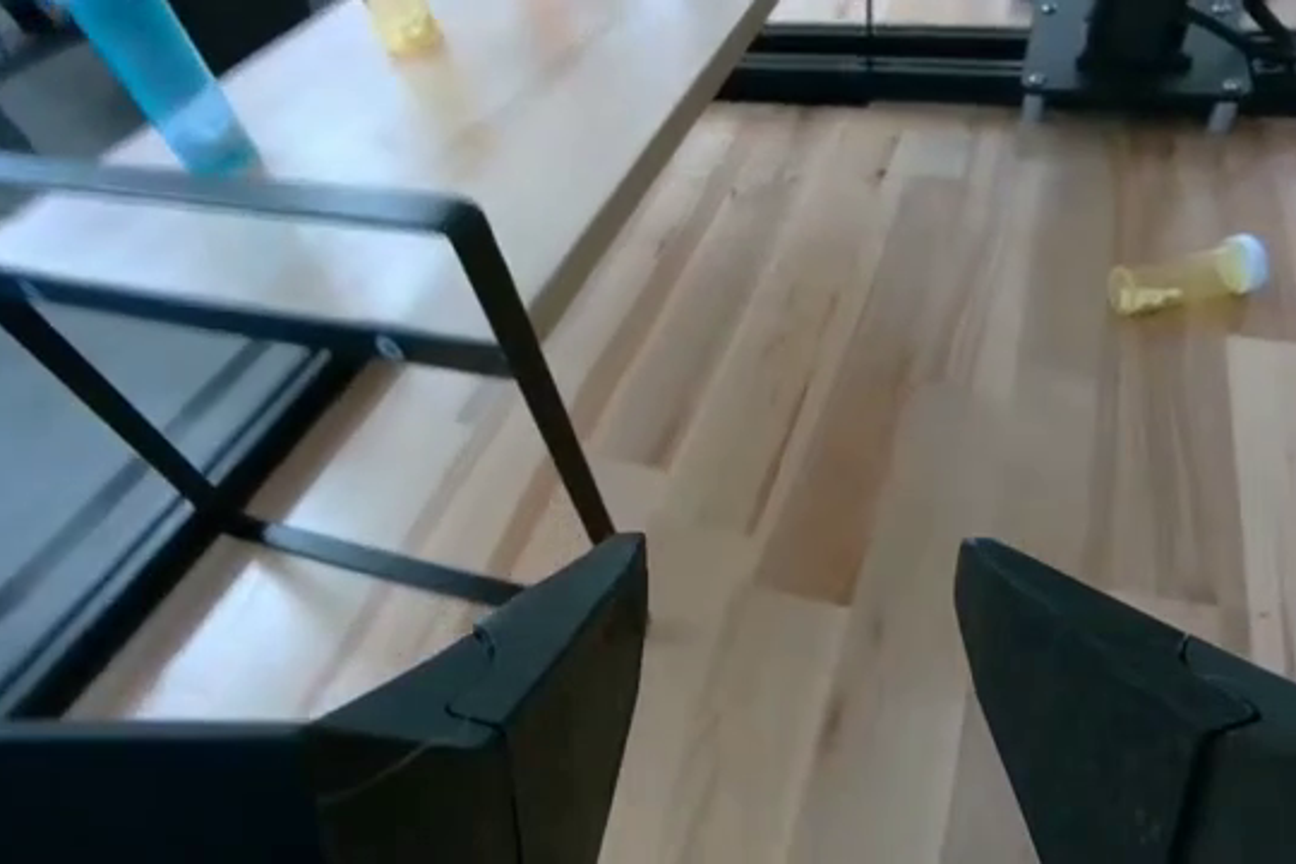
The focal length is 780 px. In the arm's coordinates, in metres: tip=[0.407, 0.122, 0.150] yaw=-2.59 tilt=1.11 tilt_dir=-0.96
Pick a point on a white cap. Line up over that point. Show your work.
White cap: pixel (1246, 243)
Where the gripper would land: below the picture
Gap right in the picture: about 0.198 m
Gap up in the picture: about 0.236 m
Picture right, in the arm's axes = (cos(yaw), sin(yaw)) = (cos(-2.59), sin(-2.59)) = (-0.852, -0.524)
Picture up, in the arm's axes = (-sin(yaw), cos(yaw)) = (0.524, -0.852)
Move = gap right * picture right + gap up * picture up = 0.198 * (-0.852, -0.524) + 0.236 * (0.524, -0.852) = (-0.045, -0.305) m
Goal = tip + move = (0.407, 0.122) + (-0.045, -0.305) = (0.362, -0.183) m
Distance to move = sqrt((-0.045)^2 + (-0.305)^2) = 0.308 m
Lined up already (within 0.02 m)? 0.308 >= 0.02, so no
